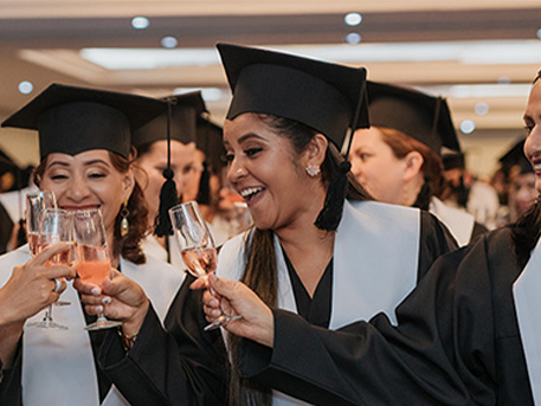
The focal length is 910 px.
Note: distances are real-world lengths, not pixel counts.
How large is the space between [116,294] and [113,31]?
5.68m

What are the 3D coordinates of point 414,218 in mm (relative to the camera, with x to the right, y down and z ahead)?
(532, 57, 3407)

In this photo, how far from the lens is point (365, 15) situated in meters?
7.95

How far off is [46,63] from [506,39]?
5933mm

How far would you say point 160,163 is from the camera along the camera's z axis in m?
5.38

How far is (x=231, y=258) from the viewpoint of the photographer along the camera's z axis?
11.3ft

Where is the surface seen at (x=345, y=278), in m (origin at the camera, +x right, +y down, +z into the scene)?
(0.27, 0.27, 3.30)

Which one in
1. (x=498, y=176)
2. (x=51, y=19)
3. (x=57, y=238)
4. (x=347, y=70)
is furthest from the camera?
(x=498, y=176)

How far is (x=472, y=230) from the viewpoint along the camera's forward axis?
224 inches

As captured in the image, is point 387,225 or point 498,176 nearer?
point 387,225

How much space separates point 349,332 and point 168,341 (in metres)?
0.63

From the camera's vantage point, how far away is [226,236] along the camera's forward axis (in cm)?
675

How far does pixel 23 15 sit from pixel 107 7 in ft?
2.43

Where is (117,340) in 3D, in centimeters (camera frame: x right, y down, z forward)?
(-53, 47, 312)

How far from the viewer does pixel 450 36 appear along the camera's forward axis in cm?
856

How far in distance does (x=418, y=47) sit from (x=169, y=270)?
9201 millimetres

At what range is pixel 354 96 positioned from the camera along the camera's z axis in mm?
3381

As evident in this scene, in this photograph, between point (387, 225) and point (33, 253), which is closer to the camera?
point (33, 253)

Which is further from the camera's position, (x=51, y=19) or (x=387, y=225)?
(x=51, y=19)

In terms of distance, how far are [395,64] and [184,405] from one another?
10.3 meters

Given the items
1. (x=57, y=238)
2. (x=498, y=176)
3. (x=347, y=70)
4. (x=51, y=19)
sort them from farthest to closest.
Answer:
1. (x=498, y=176)
2. (x=51, y=19)
3. (x=347, y=70)
4. (x=57, y=238)

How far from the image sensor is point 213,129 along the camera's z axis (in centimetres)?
649

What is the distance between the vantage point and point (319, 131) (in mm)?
3307
